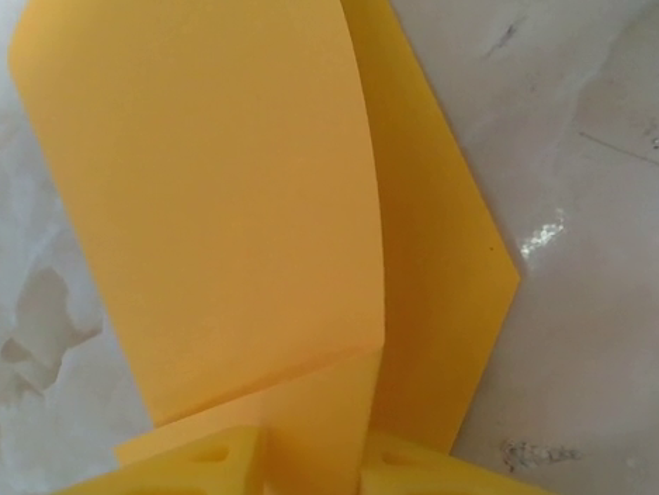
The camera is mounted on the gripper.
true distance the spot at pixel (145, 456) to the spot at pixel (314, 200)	0.08m
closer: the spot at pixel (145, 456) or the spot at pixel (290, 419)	the spot at pixel (290, 419)
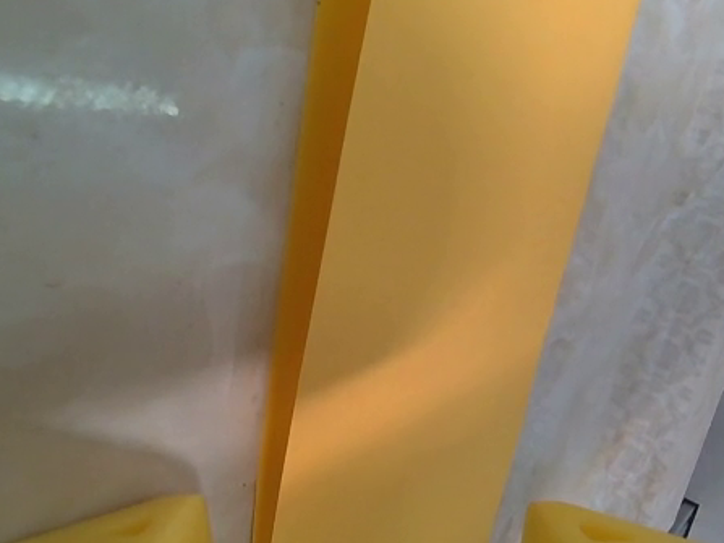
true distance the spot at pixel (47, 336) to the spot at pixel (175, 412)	0.02m
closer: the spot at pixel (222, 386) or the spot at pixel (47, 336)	the spot at pixel (47, 336)
